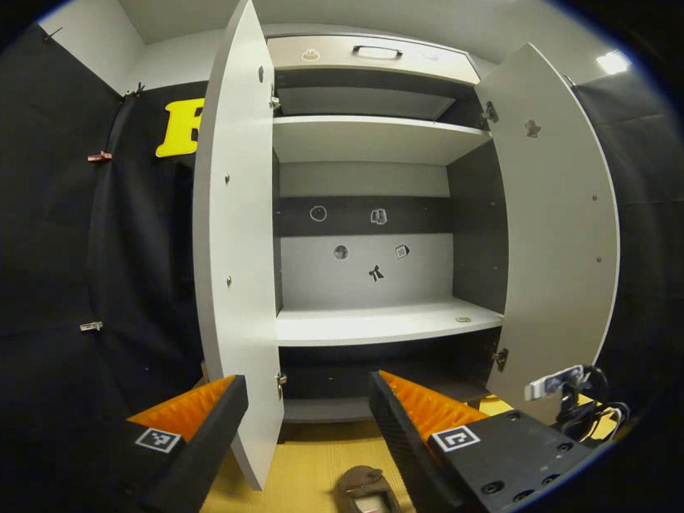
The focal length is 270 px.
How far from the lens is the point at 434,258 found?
72.4 centimetres

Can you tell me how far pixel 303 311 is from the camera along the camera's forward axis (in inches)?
23.85

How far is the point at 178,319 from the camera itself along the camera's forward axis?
2.663 ft

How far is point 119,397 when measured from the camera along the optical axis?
594mm

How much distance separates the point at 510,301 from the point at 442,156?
445mm

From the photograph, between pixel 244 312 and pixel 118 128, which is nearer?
pixel 244 312

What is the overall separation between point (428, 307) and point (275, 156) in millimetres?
556

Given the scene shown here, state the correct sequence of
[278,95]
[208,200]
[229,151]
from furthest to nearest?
[278,95], [229,151], [208,200]

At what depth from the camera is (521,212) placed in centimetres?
41.5

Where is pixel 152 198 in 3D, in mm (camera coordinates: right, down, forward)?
(-693, -246, 773)

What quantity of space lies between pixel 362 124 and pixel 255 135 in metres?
0.259

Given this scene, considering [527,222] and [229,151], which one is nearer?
[229,151]

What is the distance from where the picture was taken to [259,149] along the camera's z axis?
32.0 centimetres

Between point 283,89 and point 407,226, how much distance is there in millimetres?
525

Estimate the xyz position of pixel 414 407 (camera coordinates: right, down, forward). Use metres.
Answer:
(0.036, 0.079, 0.101)

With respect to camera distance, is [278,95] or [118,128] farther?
[118,128]

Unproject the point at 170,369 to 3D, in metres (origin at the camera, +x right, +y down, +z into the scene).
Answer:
(-0.650, 0.512, 0.786)

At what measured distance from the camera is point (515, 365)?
1.281 feet

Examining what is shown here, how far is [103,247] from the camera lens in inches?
26.00

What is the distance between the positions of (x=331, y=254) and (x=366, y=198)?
0.195 metres

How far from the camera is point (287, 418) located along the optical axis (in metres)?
0.420

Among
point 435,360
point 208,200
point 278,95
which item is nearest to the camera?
point 208,200

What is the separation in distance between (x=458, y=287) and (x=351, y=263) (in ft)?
1.039
